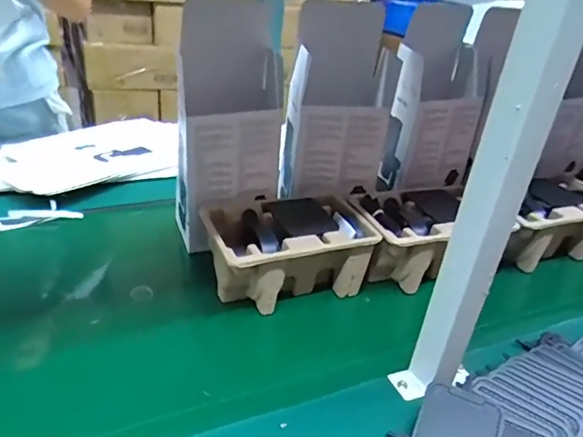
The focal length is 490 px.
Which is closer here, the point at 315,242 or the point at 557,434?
the point at 557,434

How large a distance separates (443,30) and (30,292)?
1132mm

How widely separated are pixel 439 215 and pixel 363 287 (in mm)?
176

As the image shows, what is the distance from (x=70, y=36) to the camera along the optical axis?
223.6 centimetres

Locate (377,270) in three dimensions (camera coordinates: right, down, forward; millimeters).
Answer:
(131, 80, 752)

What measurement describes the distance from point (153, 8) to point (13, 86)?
0.973m

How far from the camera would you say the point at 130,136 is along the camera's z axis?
1089 millimetres

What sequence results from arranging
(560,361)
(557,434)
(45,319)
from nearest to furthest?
1. (557,434)
2. (560,361)
3. (45,319)

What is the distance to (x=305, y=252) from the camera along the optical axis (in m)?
0.626

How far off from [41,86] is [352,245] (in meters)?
0.848

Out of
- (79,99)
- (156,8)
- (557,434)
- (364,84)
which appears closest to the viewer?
(557,434)

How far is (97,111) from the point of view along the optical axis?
6.530 feet

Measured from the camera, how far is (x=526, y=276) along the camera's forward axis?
847 millimetres

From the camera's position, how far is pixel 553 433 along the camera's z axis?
1.664 ft

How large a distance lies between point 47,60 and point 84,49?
2.709 ft

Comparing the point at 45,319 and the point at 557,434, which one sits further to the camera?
the point at 45,319

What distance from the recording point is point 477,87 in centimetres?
93.3

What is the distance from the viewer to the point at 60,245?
4.152 feet

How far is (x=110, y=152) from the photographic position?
3.226 feet

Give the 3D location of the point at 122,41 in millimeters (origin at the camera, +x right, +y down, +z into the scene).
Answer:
(-642, -671, 1845)

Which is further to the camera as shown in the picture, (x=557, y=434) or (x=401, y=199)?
(x=401, y=199)

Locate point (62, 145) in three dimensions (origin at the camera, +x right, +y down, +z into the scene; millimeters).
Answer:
(-487, -154, 1020)

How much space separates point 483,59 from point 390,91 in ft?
0.687
